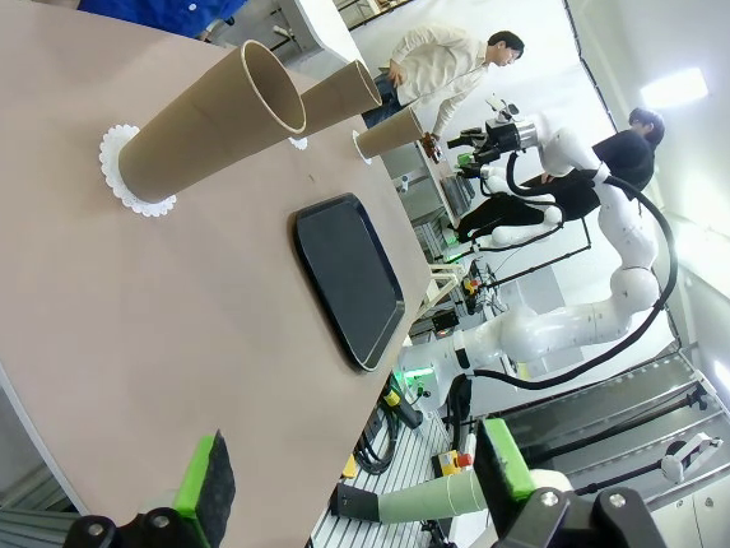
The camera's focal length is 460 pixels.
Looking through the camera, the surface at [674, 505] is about 243.5 cm away.
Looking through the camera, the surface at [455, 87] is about 263.7 cm away.
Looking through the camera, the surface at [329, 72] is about 154.9 cm away.
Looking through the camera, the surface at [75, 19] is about 35.3 cm away.
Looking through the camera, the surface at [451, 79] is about 260.5 cm away.
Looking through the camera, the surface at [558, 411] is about 417.0 cm away.
